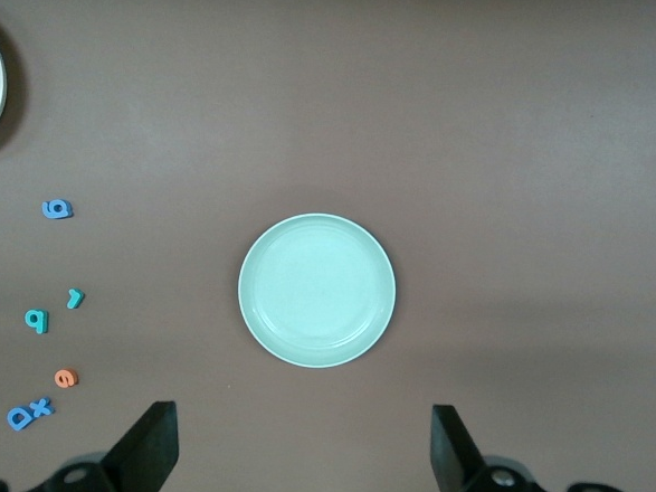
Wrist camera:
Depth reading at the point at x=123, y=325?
about 0.591 metres

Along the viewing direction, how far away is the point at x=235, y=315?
about 0.582 metres

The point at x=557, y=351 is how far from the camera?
about 0.567 metres

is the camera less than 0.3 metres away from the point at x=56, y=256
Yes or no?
no

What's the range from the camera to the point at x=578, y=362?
about 0.567 metres

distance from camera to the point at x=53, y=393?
about 0.606 metres

